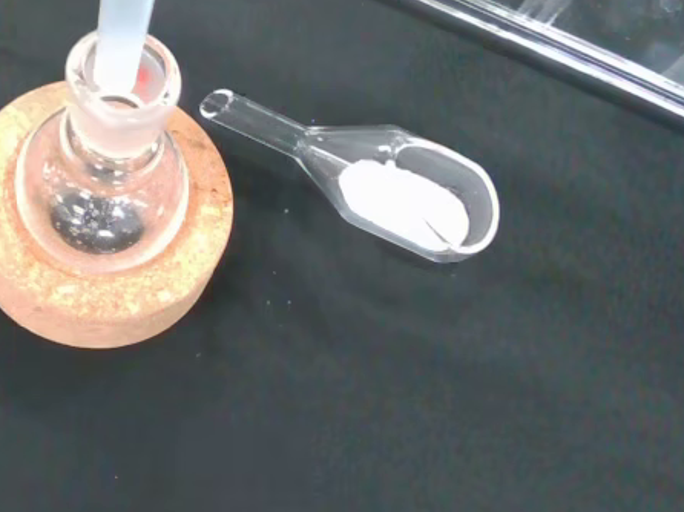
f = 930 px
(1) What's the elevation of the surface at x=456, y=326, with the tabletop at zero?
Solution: around 0.000 m
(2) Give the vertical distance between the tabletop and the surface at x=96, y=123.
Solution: around 0.081 m
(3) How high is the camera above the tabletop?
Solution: around 0.277 m
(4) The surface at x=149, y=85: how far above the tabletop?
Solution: around 0.085 m
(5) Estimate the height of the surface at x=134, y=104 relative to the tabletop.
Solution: around 0.080 m
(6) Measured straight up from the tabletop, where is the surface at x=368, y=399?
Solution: around 0.000 m
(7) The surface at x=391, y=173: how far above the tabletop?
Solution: around 0.017 m
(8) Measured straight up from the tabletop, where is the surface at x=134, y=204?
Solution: around 0.041 m
